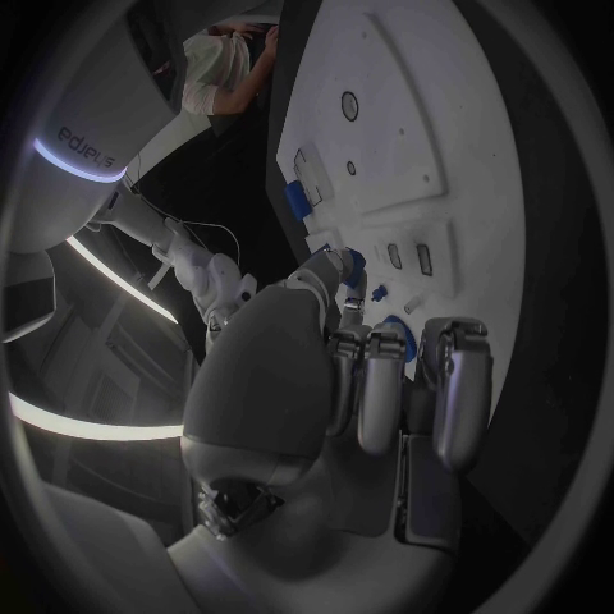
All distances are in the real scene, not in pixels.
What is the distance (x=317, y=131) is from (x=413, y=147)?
139 millimetres

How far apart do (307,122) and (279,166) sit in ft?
0.684

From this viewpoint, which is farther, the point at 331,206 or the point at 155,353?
the point at 155,353

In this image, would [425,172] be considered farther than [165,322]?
No

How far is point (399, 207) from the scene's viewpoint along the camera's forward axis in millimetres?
131

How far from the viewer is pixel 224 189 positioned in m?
0.951

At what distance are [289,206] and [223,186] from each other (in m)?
0.840

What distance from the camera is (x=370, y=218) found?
17.6 centimetres

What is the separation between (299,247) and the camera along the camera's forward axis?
0.535 m

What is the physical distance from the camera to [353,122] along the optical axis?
0.371ft

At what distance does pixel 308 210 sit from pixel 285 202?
0.187 meters

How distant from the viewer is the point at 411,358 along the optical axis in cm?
20.5

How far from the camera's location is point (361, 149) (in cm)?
12.4

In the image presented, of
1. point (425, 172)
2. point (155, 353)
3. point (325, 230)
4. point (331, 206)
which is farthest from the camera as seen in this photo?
point (155, 353)

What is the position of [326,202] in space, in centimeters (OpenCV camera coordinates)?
(2.6, -12.9, 24.4)

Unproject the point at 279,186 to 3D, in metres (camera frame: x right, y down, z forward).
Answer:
(-0.083, -0.269, 0.426)

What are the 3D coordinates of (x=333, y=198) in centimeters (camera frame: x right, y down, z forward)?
(3.3, -12.4, 22.5)

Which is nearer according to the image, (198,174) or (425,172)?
(425,172)

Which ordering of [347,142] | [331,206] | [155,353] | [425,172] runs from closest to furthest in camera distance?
[425,172] → [347,142] → [331,206] → [155,353]

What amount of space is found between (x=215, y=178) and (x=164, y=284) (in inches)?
26.40

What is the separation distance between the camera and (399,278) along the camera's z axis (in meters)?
0.165

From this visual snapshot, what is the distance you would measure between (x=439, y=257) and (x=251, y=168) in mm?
1216

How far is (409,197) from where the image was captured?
4.27 inches
